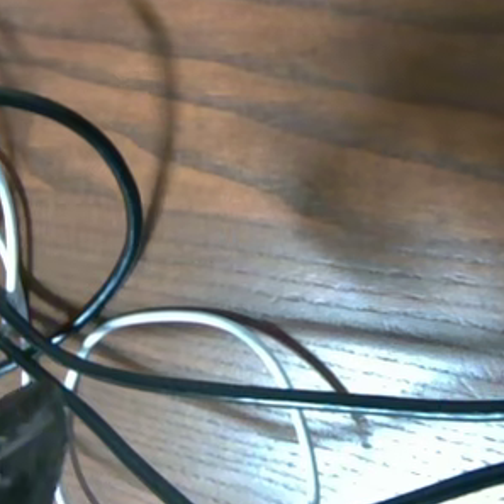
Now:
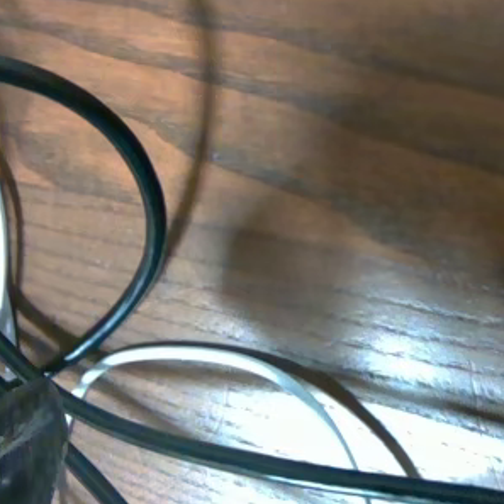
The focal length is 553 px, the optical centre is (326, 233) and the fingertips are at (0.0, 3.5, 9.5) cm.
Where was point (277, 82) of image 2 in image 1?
[221, 96]
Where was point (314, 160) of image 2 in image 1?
[253, 154]
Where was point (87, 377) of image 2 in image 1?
[87, 342]
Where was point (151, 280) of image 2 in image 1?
[133, 260]
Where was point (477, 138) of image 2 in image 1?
[372, 130]
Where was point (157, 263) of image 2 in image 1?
[137, 246]
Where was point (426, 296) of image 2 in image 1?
[344, 256]
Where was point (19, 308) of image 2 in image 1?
[31, 289]
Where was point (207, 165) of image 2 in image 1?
[172, 164]
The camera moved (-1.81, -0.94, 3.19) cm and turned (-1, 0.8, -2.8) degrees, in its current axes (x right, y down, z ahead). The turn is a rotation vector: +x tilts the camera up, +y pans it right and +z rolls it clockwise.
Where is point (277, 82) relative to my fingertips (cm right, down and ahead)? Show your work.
Same point in image 1: (221, 96)
Lens distortion: small
Without the rotation = (221, 96) rotated by (1, -0.8, 2.8) degrees = (220, 80)
Shift in x = 220 - 277 = -57 px
Pixels from centre = 220 - 326 = -106 px
Depth = (focal length * move right - pixels from centre * move ahead) / shift = (553 * (-1.81) - (-106) * 3.19) / (-57) = (-1000.93 - (-338.14)) / (-57) = -662.79 / (-57) = 11.6 cm
Right of the camera = (x - centre x) * depth / focal length = (277 - 326) * 11.6 / 553 = -1.0 cm
Down from the camera = (y - centre y) * depth / focal length = (82 - 233) * 11.6 / 553 = -3.2 cm
From the fingertips = (right, down, depth) - fingertips = (-1.0, -3.2, 11.6) - (0.0, 3.5, 9.5) = (-1.0, -6.7, 2.1) cm
Between the fingers? no
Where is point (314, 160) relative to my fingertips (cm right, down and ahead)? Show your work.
Same point in image 1: (253, 154)
Lens distortion: small
Without the rotation = (253, 154) rotated by (1, -0.8, 2.8) degrees = (249, 140)
Shift in x = 249 - 314 = -65 px
Pixels from centre = 249 - 326 = -77 px
Depth = (focal length * move right - pixels from centre * move ahead) / shift = (553 * (-1.81) - (-77) * 3.19) / (-65) = (-1000.93 - (-245.63)) / (-65) = -755.3 / (-65) = 11.6 cm
Right of the camera = (x - centre x) * depth / focal length = (314 - 326) * 11.6 / 553 = -0.3 cm
Down from the camera = (y - centre y) * depth / focal length = (160 - 233) * 11.6 / 553 = -1.5 cm
From the fingertips = (right, down, depth) - fingertips = (-0.3, -1.5, 11.6) - (0.0, 3.5, 9.5) = (-0.3, -5.0, 2.1) cm
Between the fingers? no
